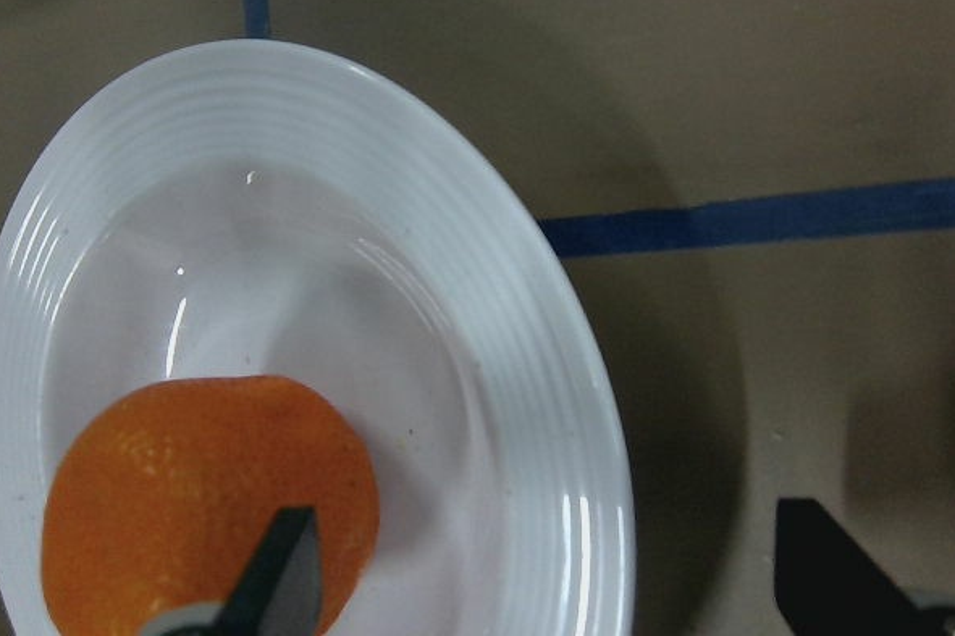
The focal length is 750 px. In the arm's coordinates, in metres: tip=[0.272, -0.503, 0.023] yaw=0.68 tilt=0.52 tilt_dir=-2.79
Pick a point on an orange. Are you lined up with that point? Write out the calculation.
Orange: pixel (165, 497)
Going straight down, the gripper lands at: (541, 518)
Offset right in the image ≈ -0.066 m
Offset up in the image ≈ 0.008 m
Image right, in the arm's axes = (cos(yaw), sin(yaw)) = (cos(0.68), sin(0.68)) = (0.778, 0.629)
Image up, in the arm's axes = (-sin(yaw), cos(yaw)) = (-0.629, 0.778)
Move = offset right × image right + offset up × image up = -0.066 × (0.778, 0.629) + 0.008 × (-0.629, 0.778) = (-0.056, -0.035) m
Target = tip + move = (0.272, -0.503) + (-0.056, -0.035) = (0.216, -0.538) m
Length of the move = √((-0.056)² + (-0.035)²) = 0.066 m
Lined up (within 0.02 m)? 0.066 ≥ 0.02, so no
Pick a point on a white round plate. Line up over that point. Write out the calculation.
White round plate: pixel (251, 207)
Going straight down, the gripper lands at: (541, 518)
Offset right in the image ≈ -0.085 m
Offset up in the image ≈ 0.073 m
Image right, in the arm's axes = (cos(yaw), sin(yaw)) = (cos(0.68), sin(0.68)) = (0.778, 0.629)
Image up, in the arm's axes = (-sin(yaw), cos(yaw)) = (-0.629, 0.778)
Move = offset right × image right + offset up × image up = -0.085 × (0.778, 0.629) + 0.073 × (-0.629, 0.778) = (-0.112, 0.003) m
Target = tip + move = (0.272, -0.503) + (-0.112, 0.003) = (0.160, -0.500) m
Length of the move = √((-0.112)² + 0.003²) = 0.112 m
Already lined up (within 0.02 m)? 0.112 ≥ 0.02, so no
